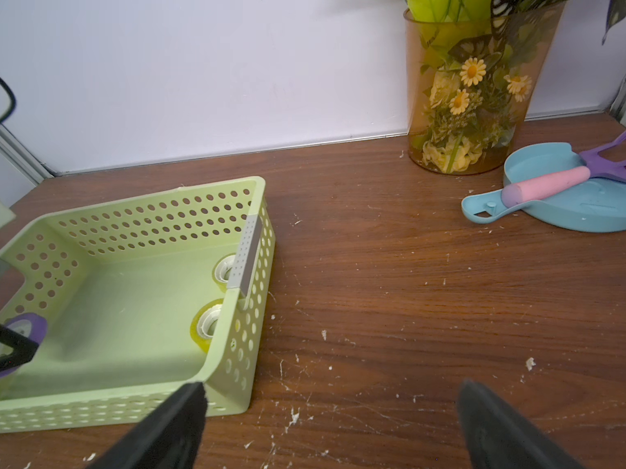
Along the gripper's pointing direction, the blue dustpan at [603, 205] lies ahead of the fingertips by 22.4 centimeters.
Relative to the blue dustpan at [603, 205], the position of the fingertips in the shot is lower.
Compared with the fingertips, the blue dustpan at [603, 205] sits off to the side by 29.9 centimeters to the right.
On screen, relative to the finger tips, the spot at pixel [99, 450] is lower.
